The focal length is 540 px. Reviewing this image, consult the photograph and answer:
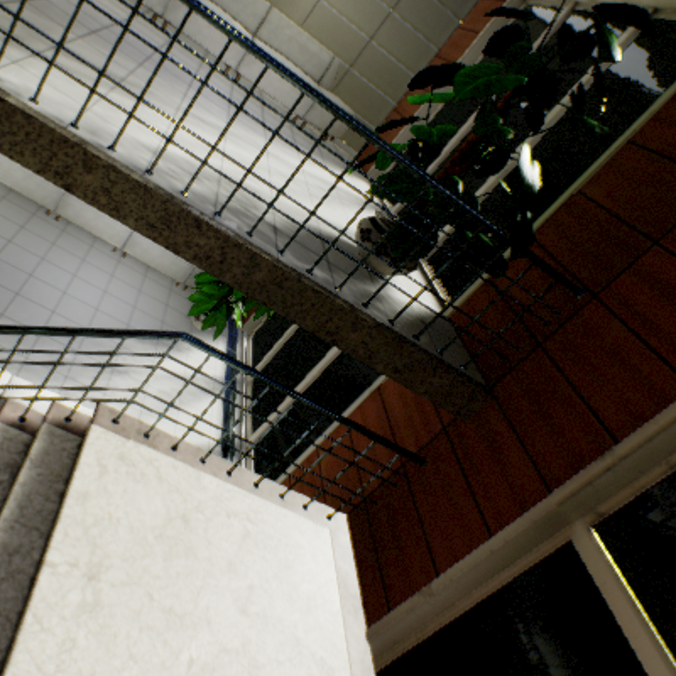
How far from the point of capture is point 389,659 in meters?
4.26

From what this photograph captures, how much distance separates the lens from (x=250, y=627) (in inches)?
143

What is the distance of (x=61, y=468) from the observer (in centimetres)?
359

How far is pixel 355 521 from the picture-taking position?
495 centimetres

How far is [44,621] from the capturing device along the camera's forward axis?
277cm

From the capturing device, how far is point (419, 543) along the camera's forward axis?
4285 mm

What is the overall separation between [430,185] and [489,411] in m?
1.82

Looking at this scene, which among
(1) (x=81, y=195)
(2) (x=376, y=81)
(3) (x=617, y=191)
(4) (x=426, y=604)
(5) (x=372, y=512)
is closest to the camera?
(1) (x=81, y=195)

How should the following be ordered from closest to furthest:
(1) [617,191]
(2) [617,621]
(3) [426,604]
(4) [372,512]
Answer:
1. (2) [617,621]
2. (3) [426,604]
3. (1) [617,191]
4. (4) [372,512]

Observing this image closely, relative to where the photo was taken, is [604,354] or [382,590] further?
[382,590]

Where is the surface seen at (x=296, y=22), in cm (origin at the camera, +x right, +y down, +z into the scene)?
(-65, -485, 781)

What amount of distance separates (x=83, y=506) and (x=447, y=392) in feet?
8.66

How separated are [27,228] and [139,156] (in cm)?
558

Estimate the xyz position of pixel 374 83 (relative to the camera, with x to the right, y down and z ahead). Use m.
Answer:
(0.56, -4.16, 8.53)

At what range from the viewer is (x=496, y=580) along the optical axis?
387 centimetres

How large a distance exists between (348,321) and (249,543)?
179 cm

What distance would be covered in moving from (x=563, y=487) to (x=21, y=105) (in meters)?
3.84

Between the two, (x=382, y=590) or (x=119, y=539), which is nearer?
(x=119, y=539)

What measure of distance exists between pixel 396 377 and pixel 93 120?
273 cm

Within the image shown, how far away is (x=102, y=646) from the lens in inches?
114

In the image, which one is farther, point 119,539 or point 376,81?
point 376,81

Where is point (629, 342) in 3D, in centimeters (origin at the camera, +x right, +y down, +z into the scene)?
(179, 0, 368)

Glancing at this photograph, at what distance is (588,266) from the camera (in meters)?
4.19
